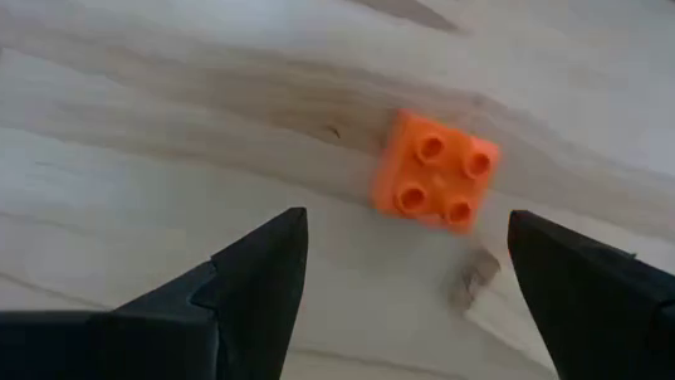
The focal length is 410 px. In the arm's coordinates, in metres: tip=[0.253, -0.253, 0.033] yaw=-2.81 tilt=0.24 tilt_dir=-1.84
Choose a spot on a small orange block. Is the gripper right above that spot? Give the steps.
Small orange block: pixel (436, 173)
Where the gripper would land: (399, 201)
Error right in the picture ~ 0.011 m
Error up in the picture ~ 0.009 m
Picture right, in the arm's axes = (cos(yaw), sin(yaw)) = (cos(-2.81), sin(-2.81)) = (-0.946, -0.326)
Picture up, in the arm's axes = (-sin(yaw), cos(yaw)) = (0.326, -0.946)
Move = error right * picture right + error up * picture up = 0.011 * (-0.946, -0.326) + 0.009 * (0.326, -0.946) = (-0.007, -0.012) m
Target = tip + move = (0.253, -0.253) + (-0.007, -0.012) = (0.246, -0.265) m
Distance to move = sqrt((-0.007)**2 + (-0.012)**2) = 0.014 m
Lined up (within 0.02 m)? 0.014 < 0.02, so yes
